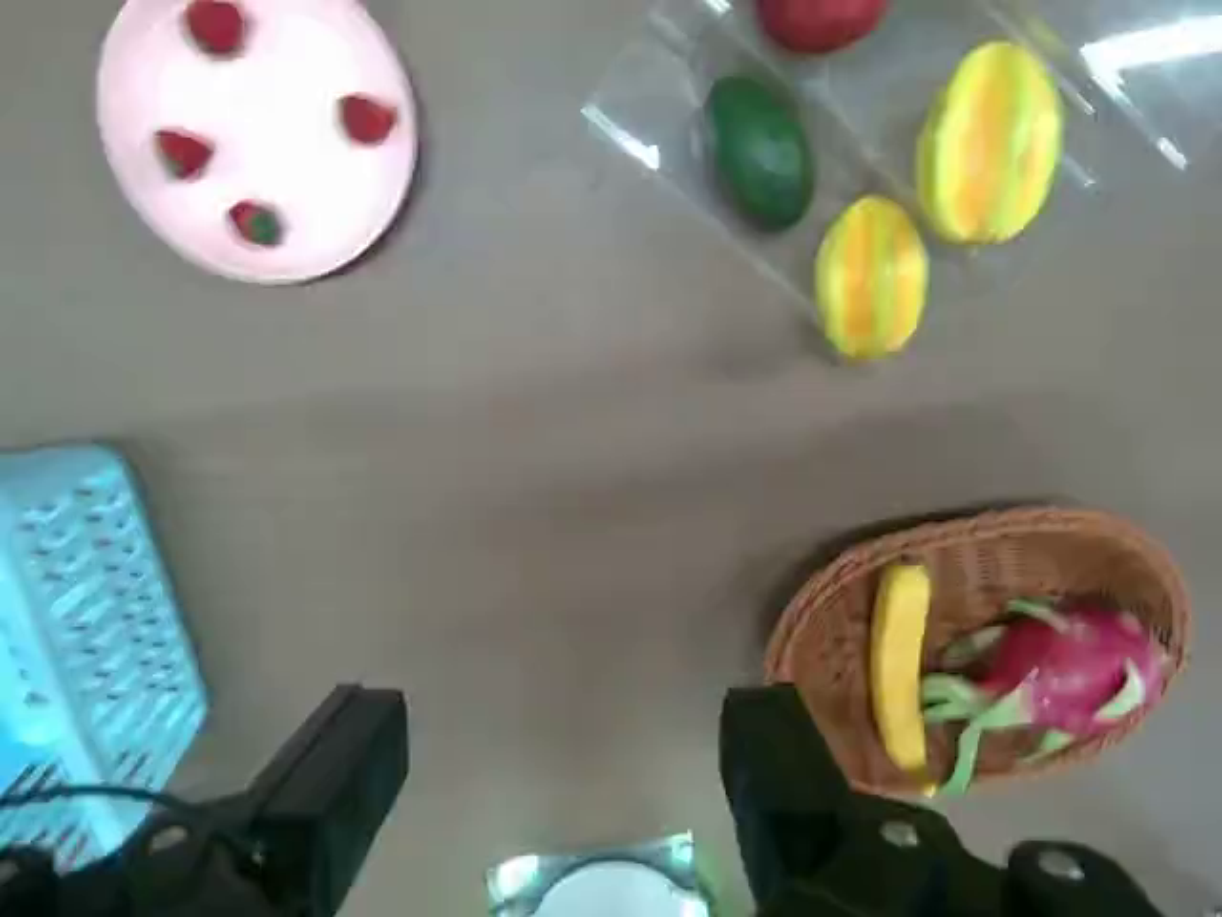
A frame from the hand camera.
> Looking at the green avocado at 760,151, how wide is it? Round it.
2 inches
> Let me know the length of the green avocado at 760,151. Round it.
4 inches
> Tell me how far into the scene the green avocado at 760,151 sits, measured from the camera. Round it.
18 inches
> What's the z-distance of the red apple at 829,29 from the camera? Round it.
14 inches
